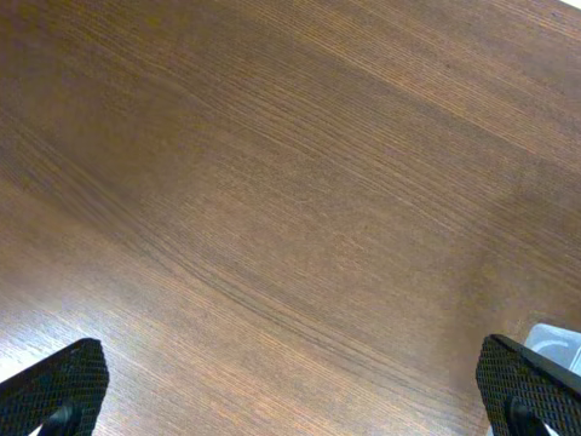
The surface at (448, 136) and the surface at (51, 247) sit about 43.2 cm from each other.
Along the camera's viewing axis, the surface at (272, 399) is 39.2 cm out.
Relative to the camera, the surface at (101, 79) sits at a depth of 43.0 cm.
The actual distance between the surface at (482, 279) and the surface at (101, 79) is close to 45.0 cm.
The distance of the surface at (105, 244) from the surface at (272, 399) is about 23.7 cm.
